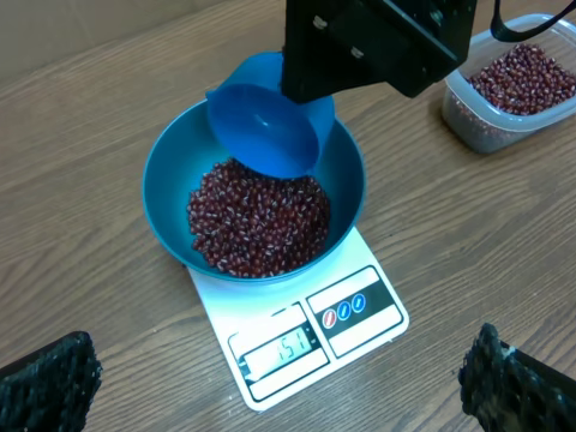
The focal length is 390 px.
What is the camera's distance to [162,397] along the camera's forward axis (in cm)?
31.9

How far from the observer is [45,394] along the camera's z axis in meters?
0.08

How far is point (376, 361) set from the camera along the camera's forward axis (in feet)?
1.09

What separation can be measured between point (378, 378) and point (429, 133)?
0.884 feet

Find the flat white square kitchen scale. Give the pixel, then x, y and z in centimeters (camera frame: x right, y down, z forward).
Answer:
[316, 342], at (2.3, 10.5, 32.2)

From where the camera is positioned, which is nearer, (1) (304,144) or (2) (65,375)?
(2) (65,375)

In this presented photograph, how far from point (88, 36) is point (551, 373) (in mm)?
578

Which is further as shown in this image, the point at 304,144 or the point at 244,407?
the point at 244,407

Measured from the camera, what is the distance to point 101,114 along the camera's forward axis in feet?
1.49

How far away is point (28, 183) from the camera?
16.23 inches

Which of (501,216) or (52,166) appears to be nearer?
(501,216)

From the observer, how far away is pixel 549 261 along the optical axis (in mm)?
371

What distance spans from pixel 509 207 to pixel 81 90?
1.657ft

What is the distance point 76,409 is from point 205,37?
0.51 metres

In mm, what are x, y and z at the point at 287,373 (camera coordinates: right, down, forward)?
(-1, 127, 313)

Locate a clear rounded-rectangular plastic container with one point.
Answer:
[527, 78]

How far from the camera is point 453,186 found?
409 millimetres

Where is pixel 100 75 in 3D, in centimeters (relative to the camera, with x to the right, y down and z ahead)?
(-23.4, -17.6, 48.3)

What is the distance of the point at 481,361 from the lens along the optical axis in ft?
0.30
